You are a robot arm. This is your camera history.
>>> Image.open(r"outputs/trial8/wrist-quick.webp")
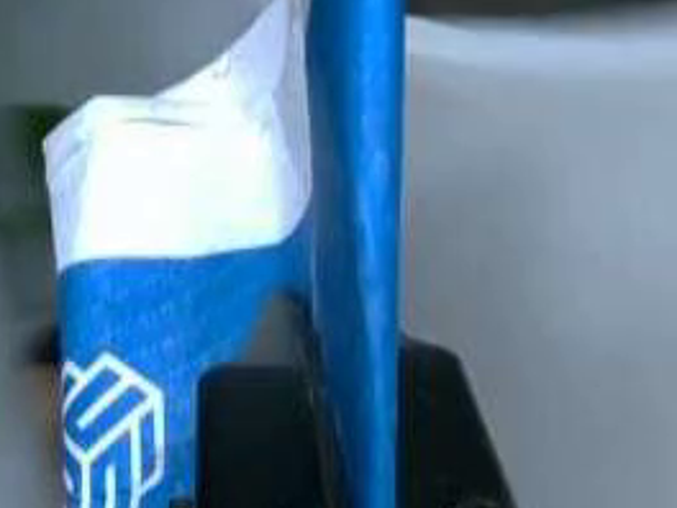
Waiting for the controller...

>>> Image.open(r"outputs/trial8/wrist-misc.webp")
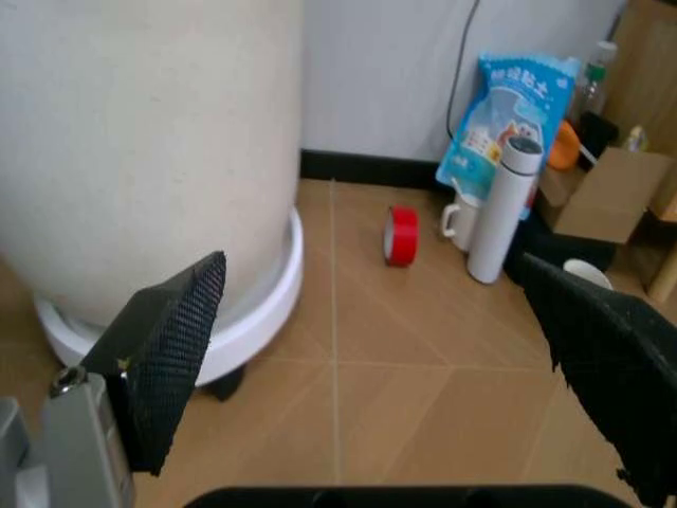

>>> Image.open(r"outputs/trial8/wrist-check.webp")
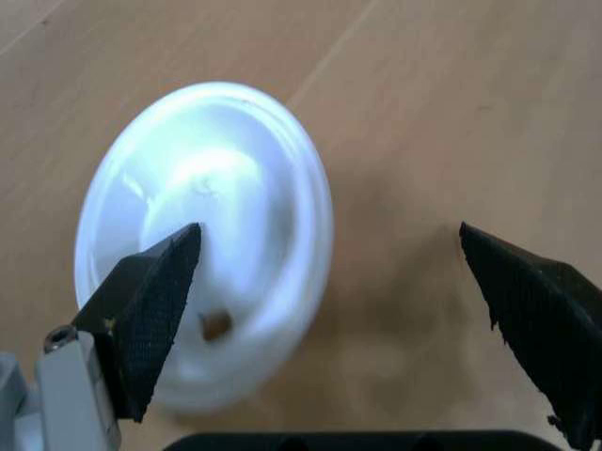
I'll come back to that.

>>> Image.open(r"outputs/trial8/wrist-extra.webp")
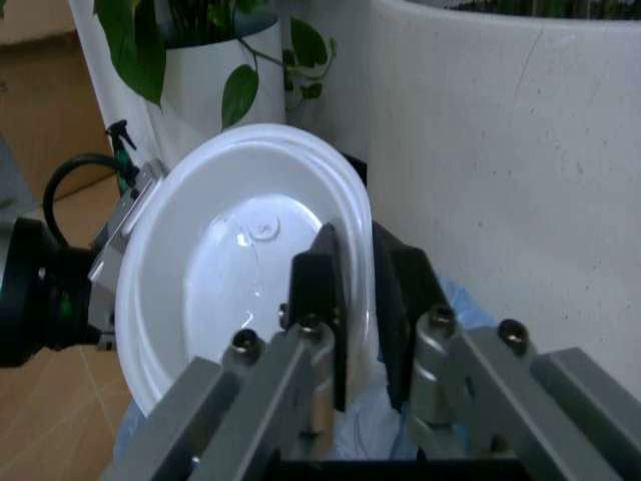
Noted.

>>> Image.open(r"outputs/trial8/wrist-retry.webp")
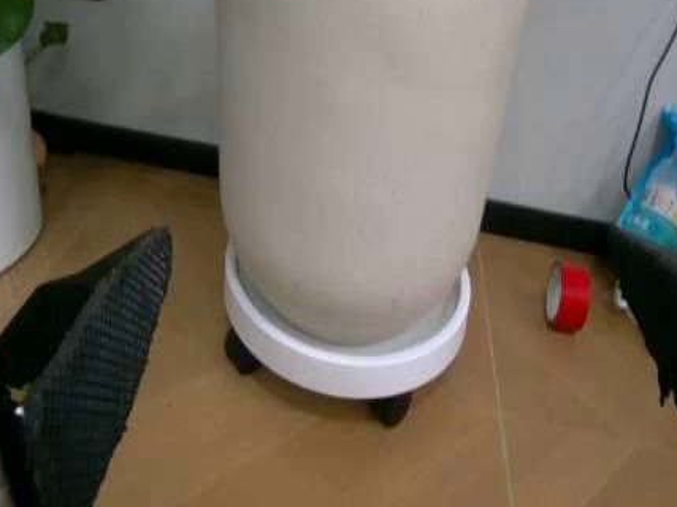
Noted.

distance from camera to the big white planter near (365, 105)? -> Depth: 0.537 meters.
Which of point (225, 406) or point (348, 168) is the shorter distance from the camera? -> Point (348, 168) is nearer the lens.
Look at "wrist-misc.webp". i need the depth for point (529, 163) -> That's 0.591 meters.
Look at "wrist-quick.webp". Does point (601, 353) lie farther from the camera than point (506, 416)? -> no
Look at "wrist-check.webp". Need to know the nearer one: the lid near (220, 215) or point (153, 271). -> Going with point (153, 271).
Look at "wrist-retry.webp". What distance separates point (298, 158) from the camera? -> Somewhere near 0.577 meters.
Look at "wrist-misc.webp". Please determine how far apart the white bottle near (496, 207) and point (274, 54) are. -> roughly 0.485 meters
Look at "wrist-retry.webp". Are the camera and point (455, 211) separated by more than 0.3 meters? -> yes
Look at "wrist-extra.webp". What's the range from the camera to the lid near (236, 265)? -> It's about 0.157 meters away.
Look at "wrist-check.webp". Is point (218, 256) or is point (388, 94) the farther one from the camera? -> Point (388, 94) sits farther back.
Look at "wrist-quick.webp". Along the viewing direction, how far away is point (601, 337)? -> The camera is 0.285 meters from point (601, 337).
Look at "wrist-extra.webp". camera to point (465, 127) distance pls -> 0.258 meters or so.
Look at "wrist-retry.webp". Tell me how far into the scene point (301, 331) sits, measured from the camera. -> Its depth is about 0.710 meters.
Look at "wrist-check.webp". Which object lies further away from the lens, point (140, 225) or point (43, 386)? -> Point (140, 225), it's more distant.
